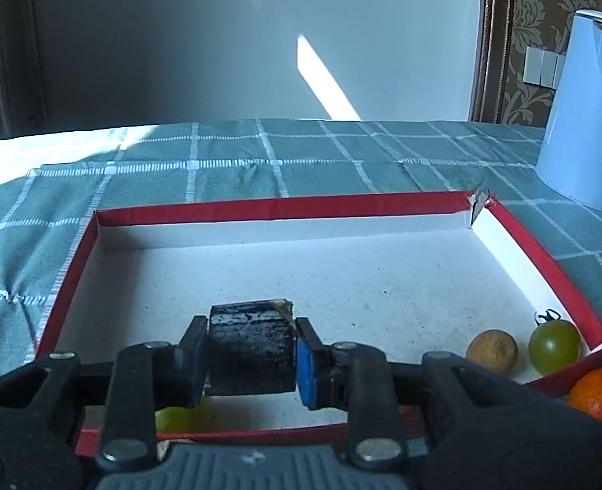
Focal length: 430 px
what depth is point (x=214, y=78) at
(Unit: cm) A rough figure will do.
103 cm
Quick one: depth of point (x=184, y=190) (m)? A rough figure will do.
0.39 m
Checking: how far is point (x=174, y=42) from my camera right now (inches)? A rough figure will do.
39 in
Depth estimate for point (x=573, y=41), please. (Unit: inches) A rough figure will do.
16 in
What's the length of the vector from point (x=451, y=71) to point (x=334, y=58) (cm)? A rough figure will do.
29 cm
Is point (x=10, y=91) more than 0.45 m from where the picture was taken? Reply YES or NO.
YES
